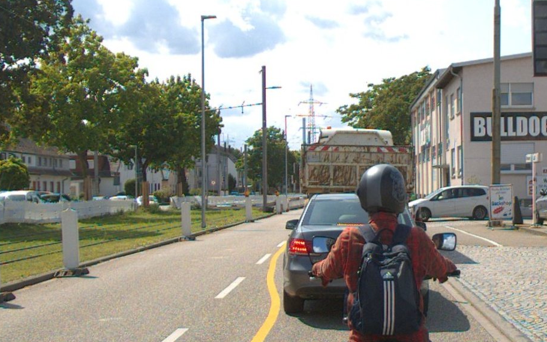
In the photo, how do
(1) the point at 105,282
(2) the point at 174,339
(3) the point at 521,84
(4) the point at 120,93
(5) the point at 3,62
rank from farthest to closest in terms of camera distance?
(4) the point at 120,93 > (3) the point at 521,84 > (5) the point at 3,62 > (1) the point at 105,282 > (2) the point at 174,339

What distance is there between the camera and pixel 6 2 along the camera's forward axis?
3999cm

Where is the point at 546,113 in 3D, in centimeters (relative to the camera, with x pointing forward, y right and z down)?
(4863, 1397, -285)

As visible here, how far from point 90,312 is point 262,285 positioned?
134 inches

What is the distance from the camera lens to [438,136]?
63.2 m

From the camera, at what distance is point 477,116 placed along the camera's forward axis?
48950mm

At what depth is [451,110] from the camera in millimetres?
55347

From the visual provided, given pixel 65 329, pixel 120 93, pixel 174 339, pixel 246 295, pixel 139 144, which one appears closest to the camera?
pixel 174 339

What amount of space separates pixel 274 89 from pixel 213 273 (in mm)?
52699

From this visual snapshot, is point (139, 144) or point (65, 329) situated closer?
point (65, 329)

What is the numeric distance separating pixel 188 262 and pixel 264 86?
50.0 metres

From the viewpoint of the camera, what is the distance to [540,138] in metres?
48.7

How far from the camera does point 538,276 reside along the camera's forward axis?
1609 cm

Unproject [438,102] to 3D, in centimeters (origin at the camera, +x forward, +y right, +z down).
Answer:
(6329, 1090, -434)

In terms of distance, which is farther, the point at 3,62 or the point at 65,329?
the point at 3,62

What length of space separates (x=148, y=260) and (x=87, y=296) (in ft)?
23.9

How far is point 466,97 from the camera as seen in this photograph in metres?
49.0

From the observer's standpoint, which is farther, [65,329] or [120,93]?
[120,93]

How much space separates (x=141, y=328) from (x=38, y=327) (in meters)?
1.33

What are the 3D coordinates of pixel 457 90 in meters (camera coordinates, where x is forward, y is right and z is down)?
(52.05, 10.02, -4.16)

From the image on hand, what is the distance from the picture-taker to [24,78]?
45.6 meters

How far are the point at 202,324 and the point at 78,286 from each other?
587cm

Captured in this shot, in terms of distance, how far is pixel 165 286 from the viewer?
16.1 metres
